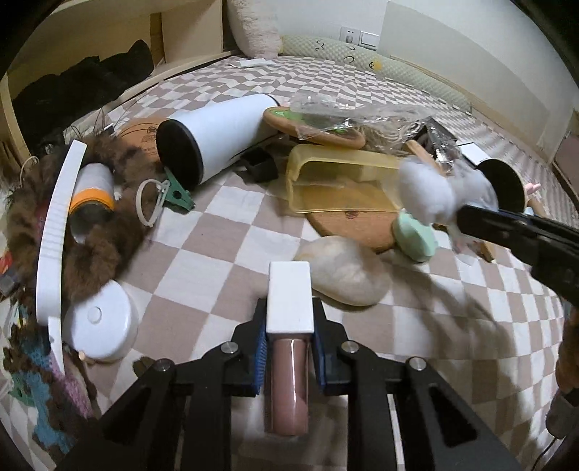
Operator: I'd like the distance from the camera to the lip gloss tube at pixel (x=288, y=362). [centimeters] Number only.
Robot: 8.9
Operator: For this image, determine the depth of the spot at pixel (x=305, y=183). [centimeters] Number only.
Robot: 19.3
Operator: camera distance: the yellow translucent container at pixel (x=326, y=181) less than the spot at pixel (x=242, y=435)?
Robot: No.
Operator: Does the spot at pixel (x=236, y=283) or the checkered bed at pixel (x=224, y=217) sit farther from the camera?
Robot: checkered bed at pixel (x=224, y=217)
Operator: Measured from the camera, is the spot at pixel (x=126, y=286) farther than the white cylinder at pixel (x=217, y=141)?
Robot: No.
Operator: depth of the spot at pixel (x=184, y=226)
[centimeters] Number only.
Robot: 15.6
